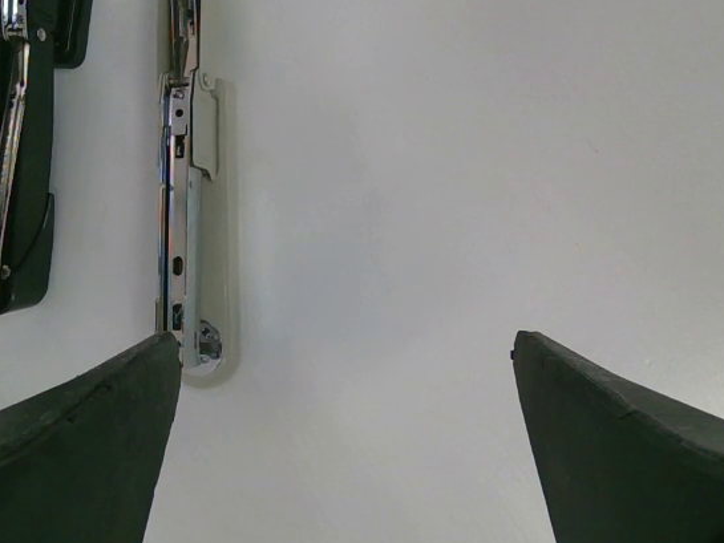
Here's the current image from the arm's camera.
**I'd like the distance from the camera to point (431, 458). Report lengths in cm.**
26.4

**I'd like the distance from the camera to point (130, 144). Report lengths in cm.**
30.0

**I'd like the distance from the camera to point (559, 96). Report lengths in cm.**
25.2

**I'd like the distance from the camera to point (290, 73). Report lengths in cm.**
28.0

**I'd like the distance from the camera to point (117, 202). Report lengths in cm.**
30.2

